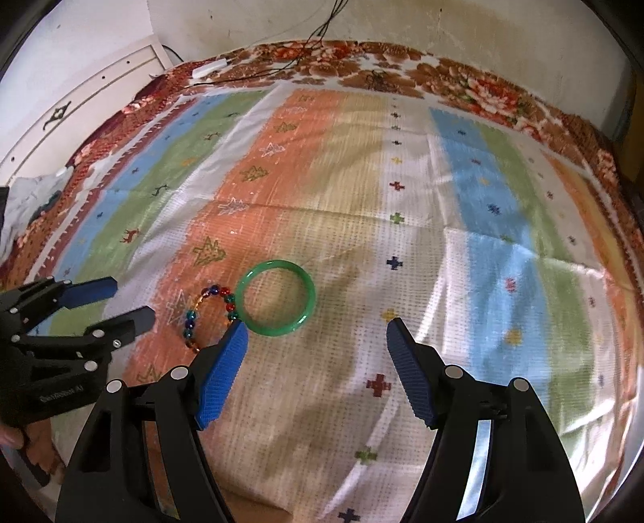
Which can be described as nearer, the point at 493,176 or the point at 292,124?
the point at 493,176

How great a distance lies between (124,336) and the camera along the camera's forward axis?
104 mm

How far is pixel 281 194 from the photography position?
0.289 meters

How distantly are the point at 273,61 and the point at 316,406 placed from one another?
0.925m

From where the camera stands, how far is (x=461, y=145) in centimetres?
35.8

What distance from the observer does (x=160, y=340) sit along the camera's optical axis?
0.192 meters

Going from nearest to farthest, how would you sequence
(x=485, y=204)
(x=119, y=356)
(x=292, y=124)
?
(x=119, y=356) → (x=485, y=204) → (x=292, y=124)

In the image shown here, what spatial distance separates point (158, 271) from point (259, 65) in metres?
0.771

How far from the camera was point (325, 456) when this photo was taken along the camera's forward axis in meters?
0.142

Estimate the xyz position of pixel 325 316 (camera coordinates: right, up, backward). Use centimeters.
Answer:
(0.4, -4.5, -20.6)

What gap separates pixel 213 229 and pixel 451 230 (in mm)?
268

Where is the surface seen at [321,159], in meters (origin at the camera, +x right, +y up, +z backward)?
(0.001, 0.145, -0.325)

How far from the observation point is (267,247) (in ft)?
0.819

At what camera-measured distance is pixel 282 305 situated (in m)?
0.215

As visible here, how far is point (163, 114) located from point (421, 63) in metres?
0.787

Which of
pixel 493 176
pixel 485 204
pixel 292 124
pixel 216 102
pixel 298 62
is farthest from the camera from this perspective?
pixel 298 62

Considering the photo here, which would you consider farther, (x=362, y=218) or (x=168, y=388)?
(x=362, y=218)

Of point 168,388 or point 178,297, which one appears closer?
point 168,388

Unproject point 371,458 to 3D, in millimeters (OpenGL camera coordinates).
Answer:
(37, -143, -137)

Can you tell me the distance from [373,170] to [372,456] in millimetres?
316

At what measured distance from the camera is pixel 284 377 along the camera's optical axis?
18.0 cm

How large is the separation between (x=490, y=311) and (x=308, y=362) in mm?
179

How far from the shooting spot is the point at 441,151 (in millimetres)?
340
